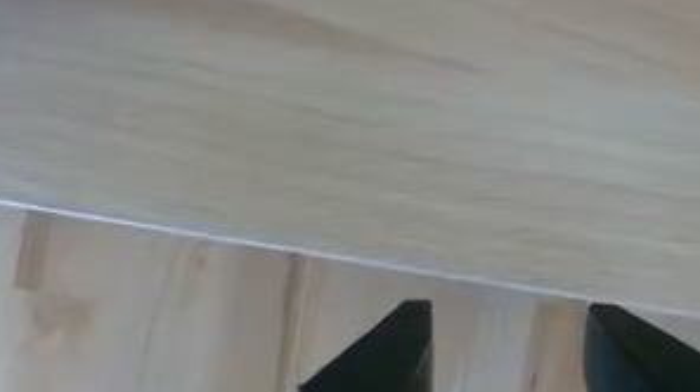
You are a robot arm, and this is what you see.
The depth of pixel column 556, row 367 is three hundred twenty-nine millimetres.
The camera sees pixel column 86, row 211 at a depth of two hundred one millimetres.
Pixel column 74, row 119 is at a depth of two hundred one millimetres.
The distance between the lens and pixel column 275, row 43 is one hundred ninety-five millimetres.
